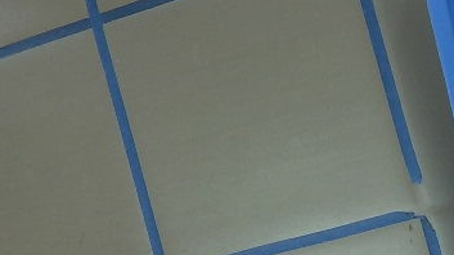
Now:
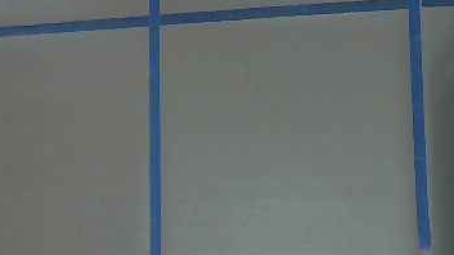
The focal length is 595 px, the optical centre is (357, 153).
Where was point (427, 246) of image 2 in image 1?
[419, 179]
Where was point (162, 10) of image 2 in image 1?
[101, 8]
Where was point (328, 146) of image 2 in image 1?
[298, 104]
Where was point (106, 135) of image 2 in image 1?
[79, 147]
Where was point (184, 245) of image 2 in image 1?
[183, 234]
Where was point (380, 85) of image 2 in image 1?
[334, 30]
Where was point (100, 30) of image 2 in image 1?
[46, 43]
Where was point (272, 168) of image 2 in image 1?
[248, 139]
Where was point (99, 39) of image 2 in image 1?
[47, 52]
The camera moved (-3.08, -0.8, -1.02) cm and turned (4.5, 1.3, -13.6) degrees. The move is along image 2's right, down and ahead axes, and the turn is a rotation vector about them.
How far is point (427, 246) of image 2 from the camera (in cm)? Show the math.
Same point in image 1: (419, 179)
Lens distortion: small
Corrected for the turn = (419, 179) rotated by (-4.5, -1.3, 13.6) degrees = (392, 238)
Disparity in x = 392 − 427 = -35 px
Pixels from centre = 392 − 357 = 35 px
Depth = (focal length × move right − pixels from centre × move ahead) / disparity = (595 × (-3.08) − 35 × (-1.02)) / (-35) = (-1832.6 − (-35.7)) / (-35) = -1796.9 / (-35) = 51.3 cm
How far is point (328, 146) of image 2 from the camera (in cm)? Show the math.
Same point in image 1: (298, 104)
Lens distortion: small
Corrected for the turn = (298, 104) rotated by (-4.5, -1.3, 13.6) degrees = (292, 136)
Disparity in x = 292 − 328 = -36 px
Pixels from centre = 292 − 357 = -65 px
Depth = (focal length × move right − pixels from centre × move ahead) / disparity = (595 × (-3.08) − (-65) × (-1.02)) / (-36) = (-1832.6 − 66.3) / (-36) = -1898.9 / (-36) = 52.7 cm
